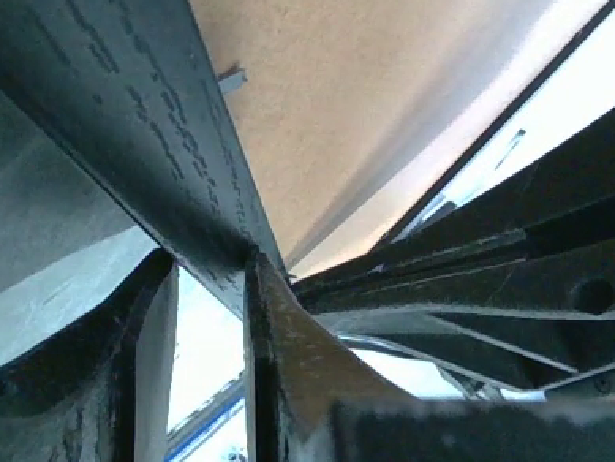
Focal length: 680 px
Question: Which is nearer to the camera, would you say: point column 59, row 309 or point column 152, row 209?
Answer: Point column 152, row 209

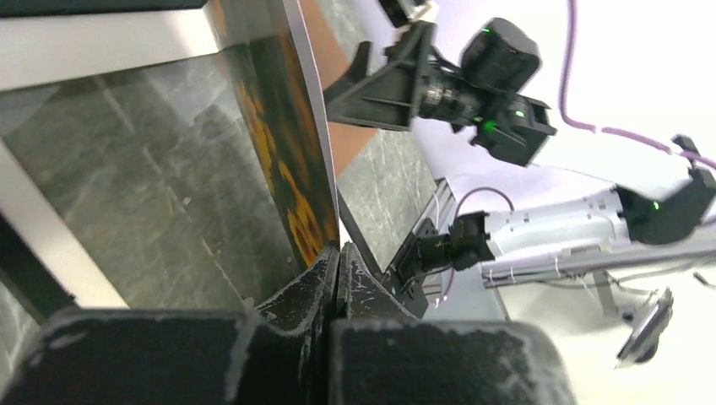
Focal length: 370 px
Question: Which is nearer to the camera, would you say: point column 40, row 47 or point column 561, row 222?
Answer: Point column 40, row 47

